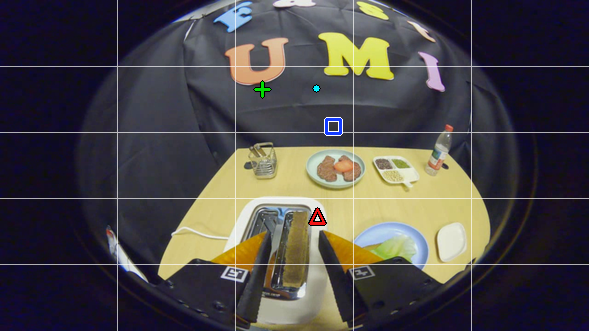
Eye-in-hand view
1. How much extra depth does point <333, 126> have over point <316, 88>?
I'd say 4.3 inches.
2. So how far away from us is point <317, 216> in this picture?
Somewhere near 7.0 inches.
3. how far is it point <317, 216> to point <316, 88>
Roughly 26.1 inches.
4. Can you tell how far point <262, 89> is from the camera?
Depth: 23.8 inches.
